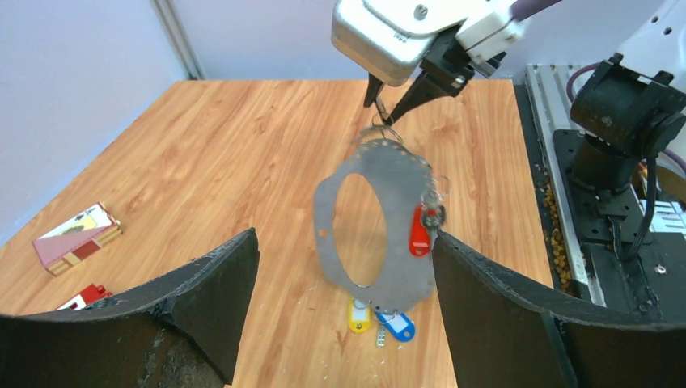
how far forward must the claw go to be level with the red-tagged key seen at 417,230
I'd say 9.3 centimeters.
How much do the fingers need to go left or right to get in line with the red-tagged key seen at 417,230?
Roughly 6.2 centimeters to the right for the red-tagged key seen at 417,230.
